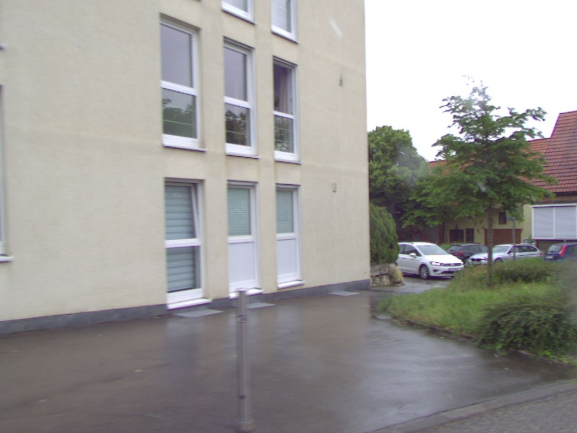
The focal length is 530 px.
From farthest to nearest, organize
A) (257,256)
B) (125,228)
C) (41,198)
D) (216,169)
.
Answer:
(257,256)
(216,169)
(125,228)
(41,198)

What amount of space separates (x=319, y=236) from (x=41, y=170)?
7.49m

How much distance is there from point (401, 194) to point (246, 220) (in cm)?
3846

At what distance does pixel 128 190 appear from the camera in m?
8.62

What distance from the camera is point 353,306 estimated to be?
48.4 ft

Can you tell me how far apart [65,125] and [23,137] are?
0.68 meters

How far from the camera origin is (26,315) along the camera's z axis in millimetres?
7093

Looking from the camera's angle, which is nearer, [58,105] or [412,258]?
[58,105]

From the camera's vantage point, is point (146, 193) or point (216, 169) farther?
point (216, 169)

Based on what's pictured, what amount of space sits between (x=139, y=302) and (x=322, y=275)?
19.1 ft

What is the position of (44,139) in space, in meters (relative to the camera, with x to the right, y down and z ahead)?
(-3.44, -1.04, 7.43)

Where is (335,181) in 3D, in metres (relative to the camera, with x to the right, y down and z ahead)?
(1.20, -0.88, 14.04)

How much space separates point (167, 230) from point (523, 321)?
6058 mm

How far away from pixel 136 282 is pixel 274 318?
3861 millimetres

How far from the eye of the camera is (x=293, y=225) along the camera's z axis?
12.9m

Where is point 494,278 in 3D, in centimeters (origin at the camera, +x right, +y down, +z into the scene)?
(435, 127, 1148)

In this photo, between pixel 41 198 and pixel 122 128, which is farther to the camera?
pixel 122 128

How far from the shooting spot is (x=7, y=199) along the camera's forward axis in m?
7.00

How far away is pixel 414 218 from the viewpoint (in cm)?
4978

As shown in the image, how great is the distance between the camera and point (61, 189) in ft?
25.0

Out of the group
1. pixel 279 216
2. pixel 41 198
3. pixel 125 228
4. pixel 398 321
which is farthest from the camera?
pixel 279 216

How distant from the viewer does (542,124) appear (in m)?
10.8

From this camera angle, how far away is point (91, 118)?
806 cm
